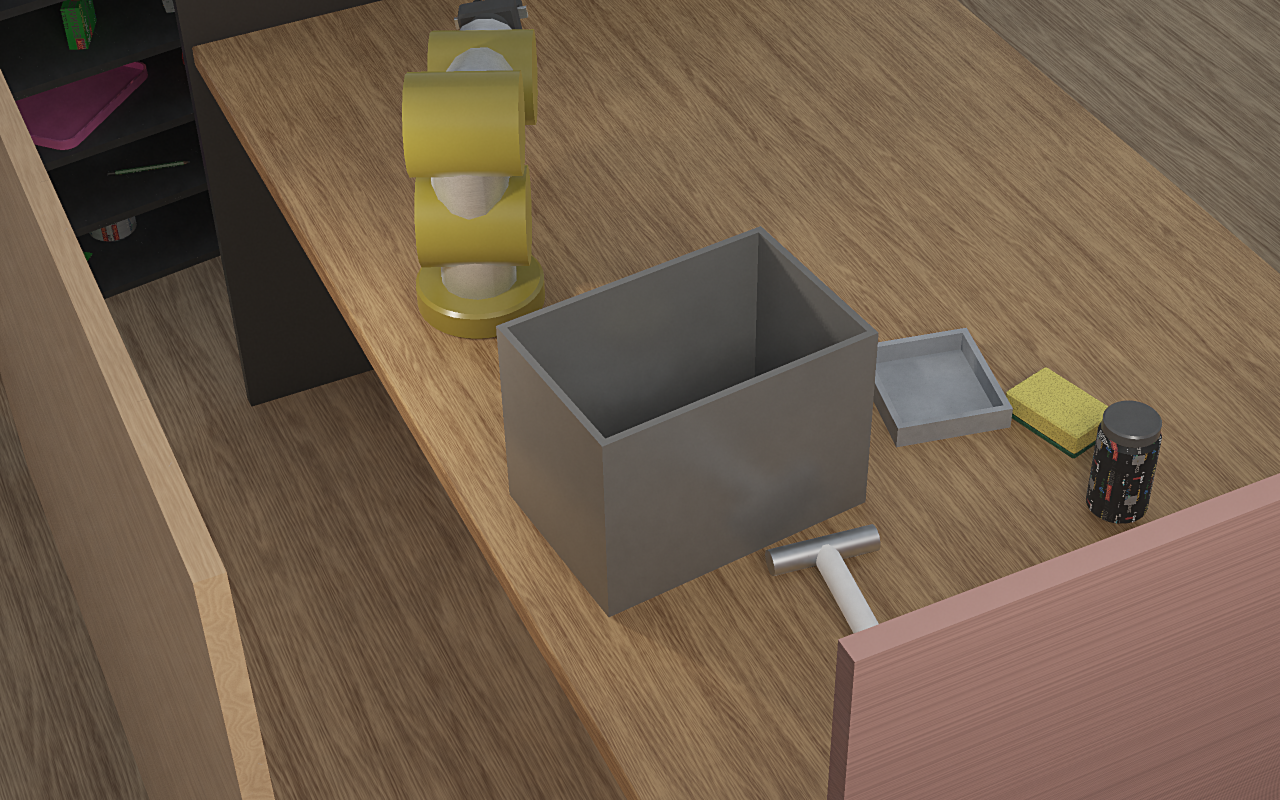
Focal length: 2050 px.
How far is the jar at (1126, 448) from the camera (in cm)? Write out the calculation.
Actual size ≈ 12.6 cm
Opposite edges: (1112, 522), (1136, 401)
Apparent size = √((1136 − 1112)² + (522 − 401)²) = 123 px
Distance from the camera = focal length × actual size ÷ apparent size = 2050 × 12.6 ÷ 123 = 210.0 cm
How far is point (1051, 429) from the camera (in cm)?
211.6
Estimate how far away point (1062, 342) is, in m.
2.25
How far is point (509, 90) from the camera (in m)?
2.10
